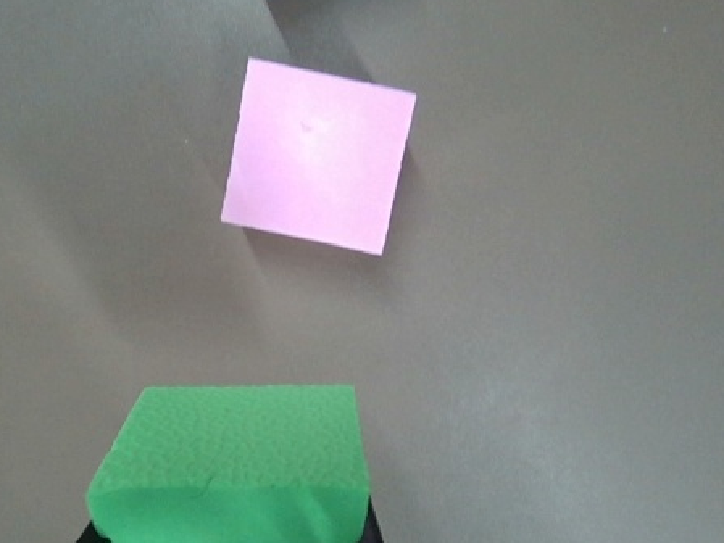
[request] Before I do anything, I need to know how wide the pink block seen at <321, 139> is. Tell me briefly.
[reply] Approximately 6cm.
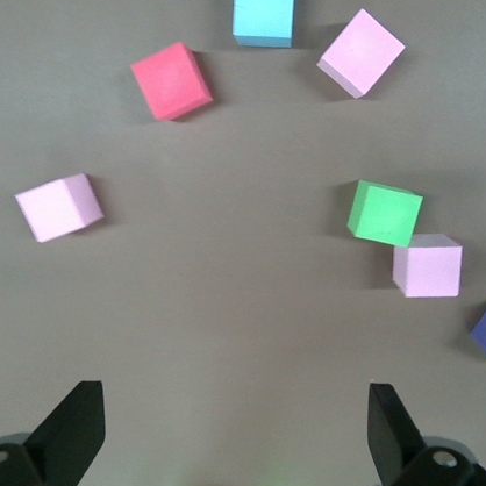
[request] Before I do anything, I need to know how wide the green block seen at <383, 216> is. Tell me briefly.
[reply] Approximately 7cm.
